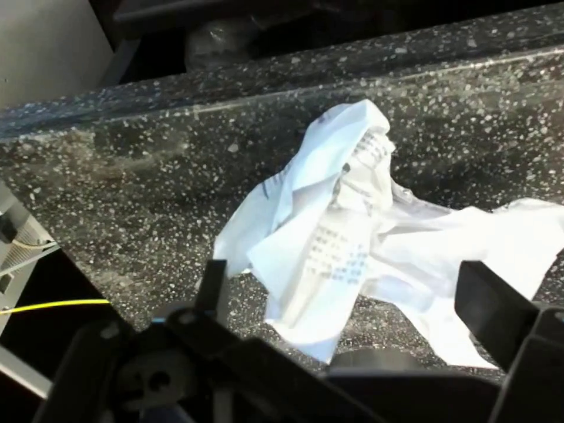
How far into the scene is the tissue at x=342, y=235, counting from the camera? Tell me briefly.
Close to 15.7 cm.
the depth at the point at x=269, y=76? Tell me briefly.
Close to 18.4 cm.
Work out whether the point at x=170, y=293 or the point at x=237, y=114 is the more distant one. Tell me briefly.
The point at x=170, y=293, I'd say.
